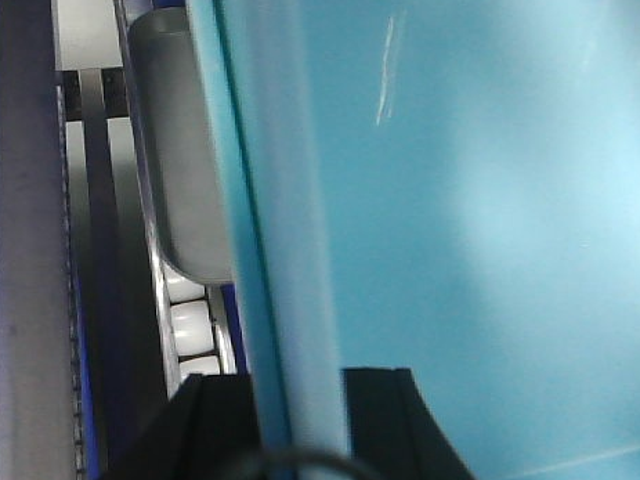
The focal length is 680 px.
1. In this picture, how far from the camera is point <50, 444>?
I'd say 31.2cm.
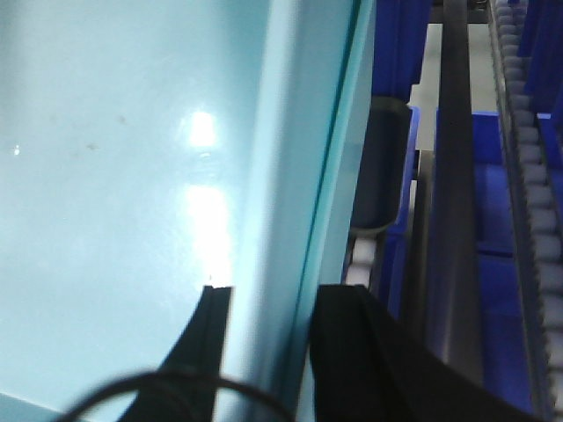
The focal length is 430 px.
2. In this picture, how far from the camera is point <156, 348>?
I'd say 19.0cm.
